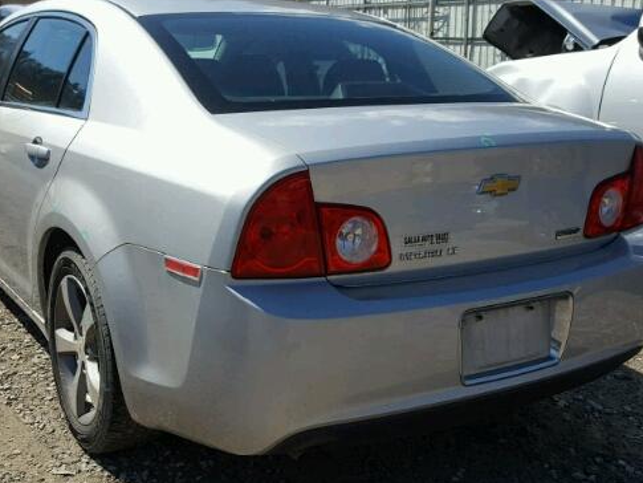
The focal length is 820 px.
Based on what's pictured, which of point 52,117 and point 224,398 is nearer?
point 224,398

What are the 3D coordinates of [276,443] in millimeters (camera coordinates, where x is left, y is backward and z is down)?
(121, -2189, 541)

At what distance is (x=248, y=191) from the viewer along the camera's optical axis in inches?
83.0

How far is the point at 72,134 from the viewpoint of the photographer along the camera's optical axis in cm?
287

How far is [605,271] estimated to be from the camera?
2.57 meters

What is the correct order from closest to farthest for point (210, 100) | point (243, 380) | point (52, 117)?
point (243, 380)
point (210, 100)
point (52, 117)

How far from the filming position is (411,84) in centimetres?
304

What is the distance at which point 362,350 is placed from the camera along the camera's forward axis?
7.02ft

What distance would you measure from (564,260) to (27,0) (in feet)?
158

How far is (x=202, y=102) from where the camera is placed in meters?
2.49

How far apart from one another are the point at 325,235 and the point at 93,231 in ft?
2.78

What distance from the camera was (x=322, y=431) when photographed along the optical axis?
2185 mm

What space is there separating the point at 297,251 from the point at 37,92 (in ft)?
5.86

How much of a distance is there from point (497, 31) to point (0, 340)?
18.7 feet

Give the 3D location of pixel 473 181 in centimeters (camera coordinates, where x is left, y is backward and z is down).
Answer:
(-43, -233, -17)

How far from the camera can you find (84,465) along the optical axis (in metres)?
2.85

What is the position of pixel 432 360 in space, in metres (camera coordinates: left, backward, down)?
(-0.30, -2.24, 0.32)

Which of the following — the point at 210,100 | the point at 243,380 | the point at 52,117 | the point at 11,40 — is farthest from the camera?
the point at 11,40

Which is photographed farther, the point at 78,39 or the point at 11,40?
the point at 11,40

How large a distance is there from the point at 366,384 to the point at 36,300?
1662 millimetres

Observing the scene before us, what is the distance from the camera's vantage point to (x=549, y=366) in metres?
2.48

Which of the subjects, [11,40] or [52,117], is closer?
[52,117]

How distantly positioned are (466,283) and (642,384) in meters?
1.70
